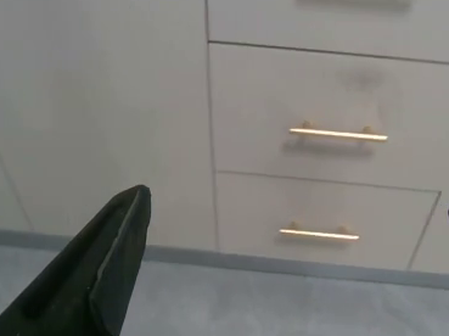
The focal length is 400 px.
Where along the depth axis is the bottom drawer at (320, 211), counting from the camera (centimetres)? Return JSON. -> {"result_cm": 72.1}
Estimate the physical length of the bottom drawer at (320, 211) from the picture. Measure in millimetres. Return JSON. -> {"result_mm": 373}
